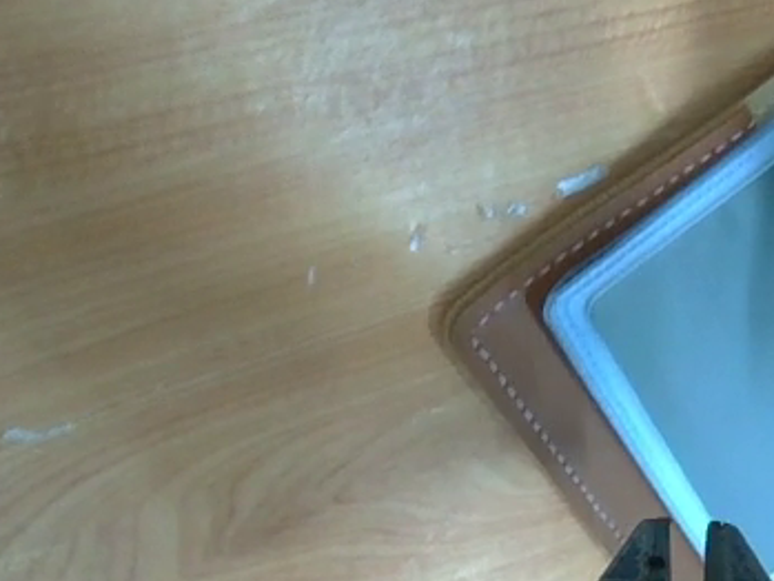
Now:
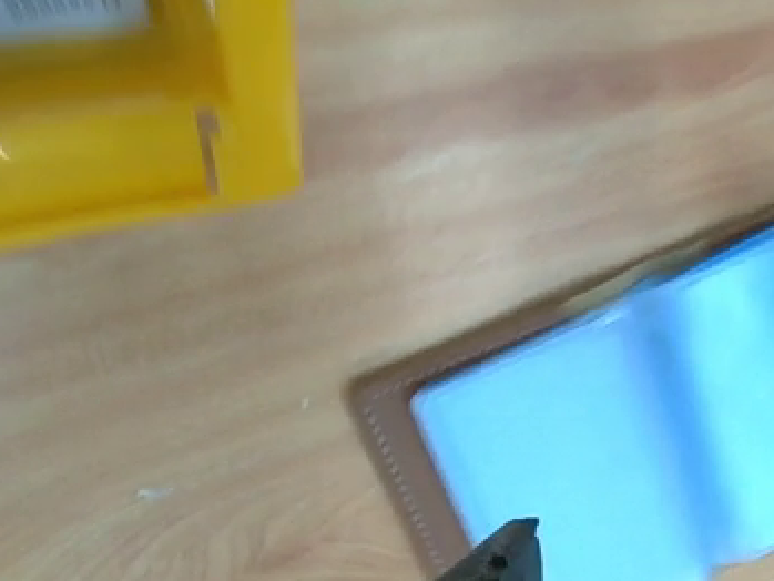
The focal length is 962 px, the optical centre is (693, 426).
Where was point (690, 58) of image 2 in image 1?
out of view
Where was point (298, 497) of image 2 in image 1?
[294, 434]
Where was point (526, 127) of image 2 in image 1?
out of view
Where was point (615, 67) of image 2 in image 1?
out of view
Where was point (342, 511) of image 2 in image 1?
[365, 453]
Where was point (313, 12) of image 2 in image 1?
out of view
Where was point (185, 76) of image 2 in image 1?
out of view
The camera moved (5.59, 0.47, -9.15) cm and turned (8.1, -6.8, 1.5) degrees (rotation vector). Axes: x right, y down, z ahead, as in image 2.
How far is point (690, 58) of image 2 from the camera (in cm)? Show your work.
Same point in image 1: out of view, so can't triangulate
Estimated depth ~ 24.2 cm
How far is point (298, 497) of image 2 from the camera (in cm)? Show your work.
Same point in image 1: (294, 434)
Lens distortion: small
With the camera's turn undone = (294, 434) rotated by (-8.1, 6.8, -1.5) degrees = (421, 577)
Disparity in x = 421 - 298 = 123 px
Pixels from centre = 421 - 693 = -272 px
Depth = (focal length * move right - pixels from centre * move ahead) / disparity = (962 * 5.59 - (-272) * (-9.15)) / 123 = (5377.58 - 2488.8) / 123 = 2888.78 / 123 = 23.5 cm
